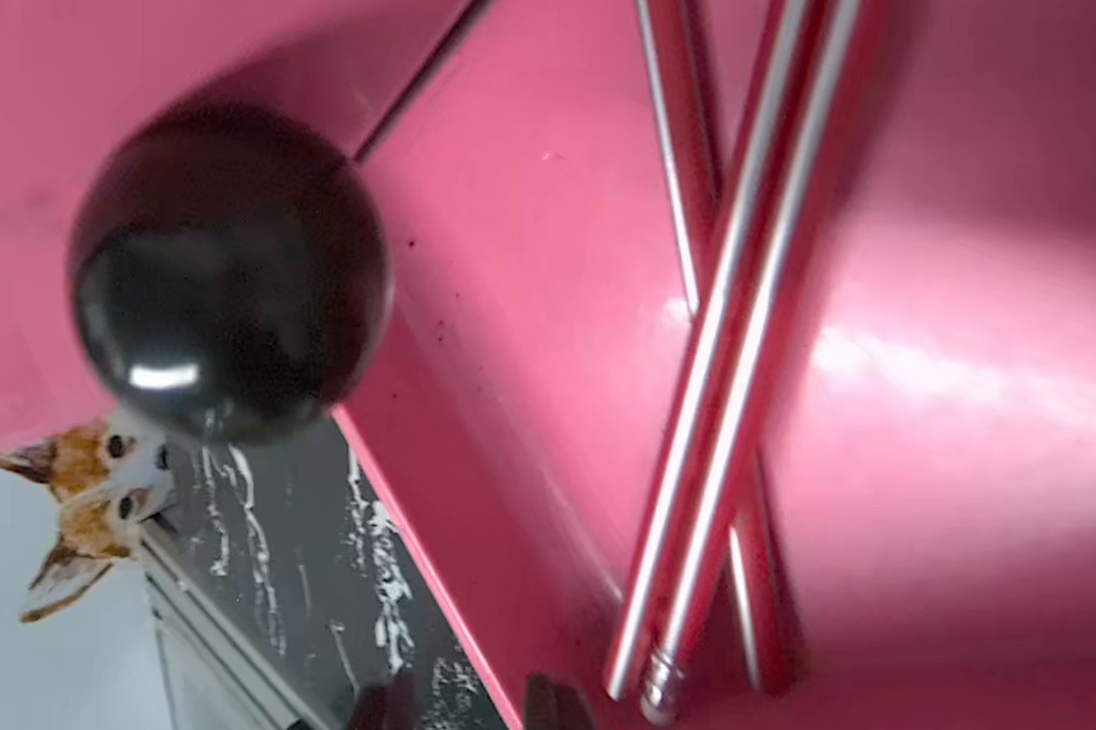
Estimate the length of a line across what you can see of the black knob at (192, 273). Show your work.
Actual span ≈ 2.9 cm
Endpoints: (70, 270), (391, 280)
Span in pixels = sqrt((391 - 70)^2 + (280 - 270)^2) = 321 px
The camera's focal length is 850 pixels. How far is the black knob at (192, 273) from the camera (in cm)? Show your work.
Depth = focal length * actual span / span in pixels = 850 * 2.9 / 321 = 7.7 cm
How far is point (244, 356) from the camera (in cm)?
7.5
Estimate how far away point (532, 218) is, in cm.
16.5
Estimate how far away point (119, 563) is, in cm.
63.3
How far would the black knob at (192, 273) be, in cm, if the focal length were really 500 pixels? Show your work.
Depth = focal length * actual span / span in pixels = 500 * 2.9 / 321 = 4.5 cm
